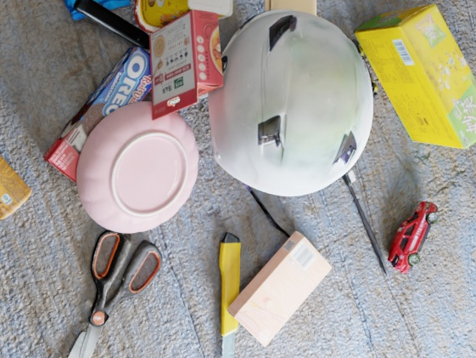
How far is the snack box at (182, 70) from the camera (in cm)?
105.0
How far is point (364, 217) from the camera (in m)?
1.214
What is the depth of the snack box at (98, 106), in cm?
110.3
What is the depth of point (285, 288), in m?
1.145
